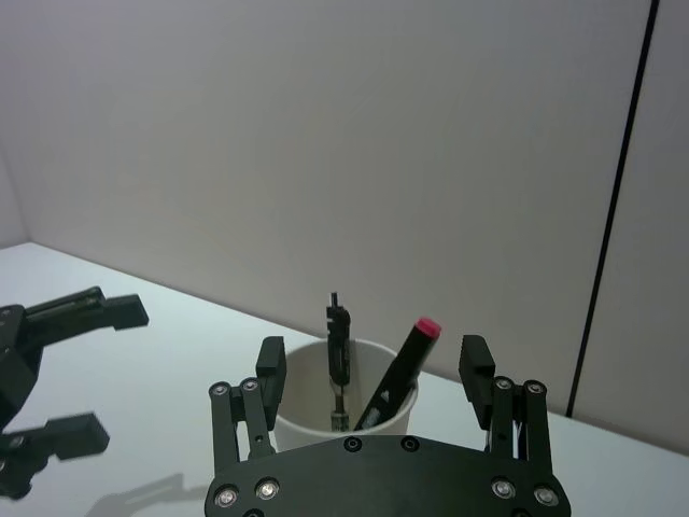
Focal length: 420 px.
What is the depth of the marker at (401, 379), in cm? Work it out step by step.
Actual size ≈ 1.6 cm
Opposite edges: (386, 370), (412, 386)
Size in pixels = √((412 − 386)² + (386 − 370)²) = 31 px
Depth = focal length × actual size / size in pixels = 420 × 1.6 / 31 = 21.7 cm
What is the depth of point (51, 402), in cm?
39.1
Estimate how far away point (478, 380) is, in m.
0.148
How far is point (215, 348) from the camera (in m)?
0.477
